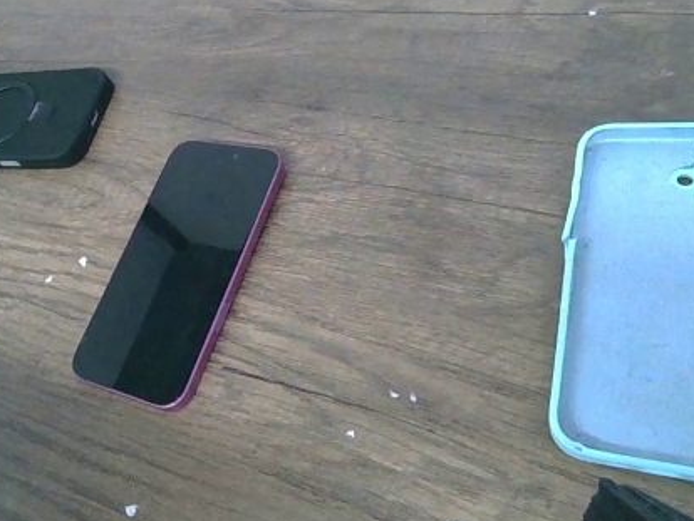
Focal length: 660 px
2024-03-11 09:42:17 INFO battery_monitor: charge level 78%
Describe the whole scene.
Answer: A phone with a dark, glossy screen and purplish edges lies on a brown wood-grain surface. A black phone-like item with a ring on it is partly in view at the left, and a light blue tray-like case is partly in view at the right. A few small white specks are scattered around.
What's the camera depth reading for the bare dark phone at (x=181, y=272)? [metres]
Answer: Estimated at 0.328 m.
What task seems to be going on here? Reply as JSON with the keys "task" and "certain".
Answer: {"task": "possibly handling or sorting the phone and cases on the surface", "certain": false}
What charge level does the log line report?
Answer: 78%
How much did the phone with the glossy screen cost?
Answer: Can't tell from the photo.
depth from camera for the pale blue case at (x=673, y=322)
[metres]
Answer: 0.271 m from the camera.
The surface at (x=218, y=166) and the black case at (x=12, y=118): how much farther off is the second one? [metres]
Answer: Just about 0.060 m.
